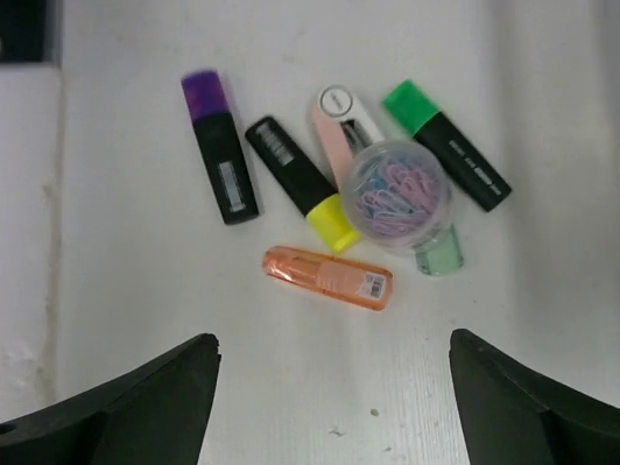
Question: Determine the length of the purple-capped black highlighter located at (213, 125).
Answer: 105mm.

Question: The orange highlighter located at (361, 284) to the purple-capped black highlighter located at (213, 125), how far?
Answer: roughly 142mm

Question: Longest side of the orange highlighter located at (361, 284) — how long?
Answer: close to 83mm

Question: What's the grasp width for the orange highlighter located at (361, 284)?
Answer: 25mm or so.

